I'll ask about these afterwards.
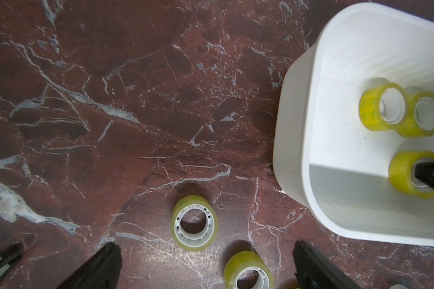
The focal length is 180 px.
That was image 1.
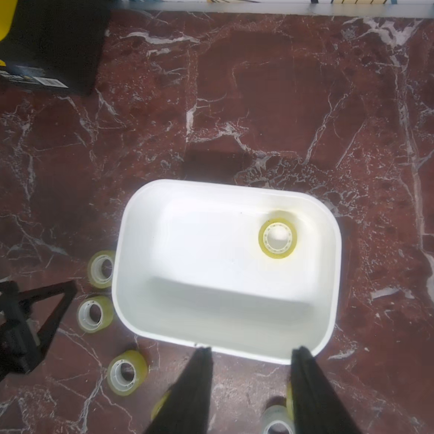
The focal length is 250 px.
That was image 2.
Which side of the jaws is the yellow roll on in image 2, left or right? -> Left
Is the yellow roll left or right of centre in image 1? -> Right
